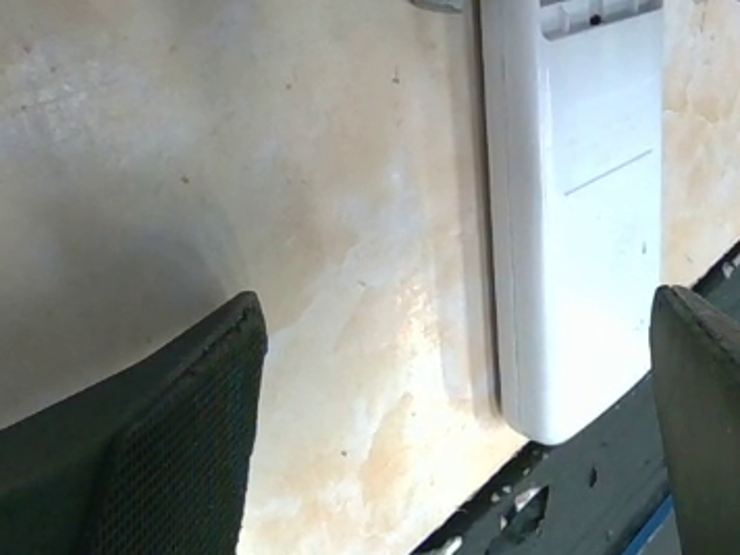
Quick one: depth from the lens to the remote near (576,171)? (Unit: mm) 193 mm, roughly.
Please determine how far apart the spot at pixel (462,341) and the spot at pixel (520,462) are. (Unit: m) ~0.050 m
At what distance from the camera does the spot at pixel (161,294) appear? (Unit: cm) Looks like 14.9 cm.
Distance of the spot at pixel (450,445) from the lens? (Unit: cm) About 21.4 cm.
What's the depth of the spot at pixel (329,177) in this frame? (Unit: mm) The depth is 167 mm.
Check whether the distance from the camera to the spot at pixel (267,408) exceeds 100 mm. yes
